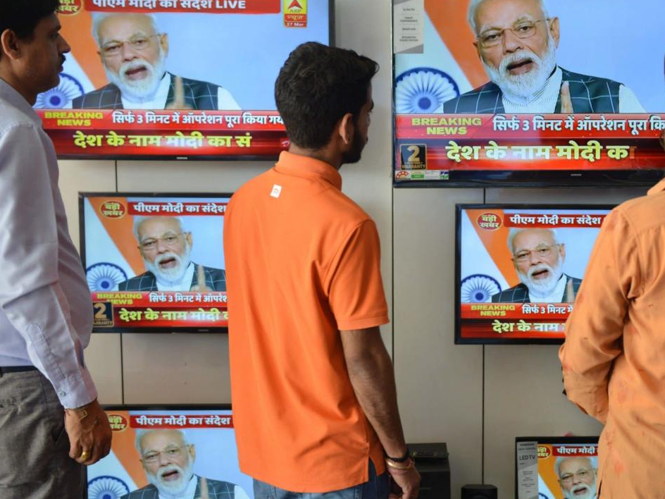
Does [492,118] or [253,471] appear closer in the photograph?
[253,471]

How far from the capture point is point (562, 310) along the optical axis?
266cm

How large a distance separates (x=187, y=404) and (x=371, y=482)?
1360 millimetres

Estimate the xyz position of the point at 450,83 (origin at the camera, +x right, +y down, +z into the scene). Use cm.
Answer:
(42, -59, 259)

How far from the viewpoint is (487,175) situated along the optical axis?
260 centimetres

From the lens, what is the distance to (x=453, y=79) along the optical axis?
8.48 ft

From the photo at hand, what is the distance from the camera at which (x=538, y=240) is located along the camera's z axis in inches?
105

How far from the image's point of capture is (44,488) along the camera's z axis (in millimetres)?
1640

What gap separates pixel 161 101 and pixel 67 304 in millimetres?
1218

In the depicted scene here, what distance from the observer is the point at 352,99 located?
157 centimetres

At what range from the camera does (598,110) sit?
2.57 metres

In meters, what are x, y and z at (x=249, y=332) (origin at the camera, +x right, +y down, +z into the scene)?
(-0.18, 0.18, 1.60)

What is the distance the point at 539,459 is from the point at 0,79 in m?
2.17

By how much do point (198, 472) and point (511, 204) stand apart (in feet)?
5.01

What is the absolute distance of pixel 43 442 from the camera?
5.32 feet

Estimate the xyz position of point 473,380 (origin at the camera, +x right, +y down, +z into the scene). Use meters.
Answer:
(0.55, 0.51, 2.84)

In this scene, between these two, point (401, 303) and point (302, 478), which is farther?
point (401, 303)

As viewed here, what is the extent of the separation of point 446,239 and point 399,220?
194mm

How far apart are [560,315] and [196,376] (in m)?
1.40

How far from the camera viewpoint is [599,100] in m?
2.57

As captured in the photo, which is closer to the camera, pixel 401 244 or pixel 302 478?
pixel 302 478
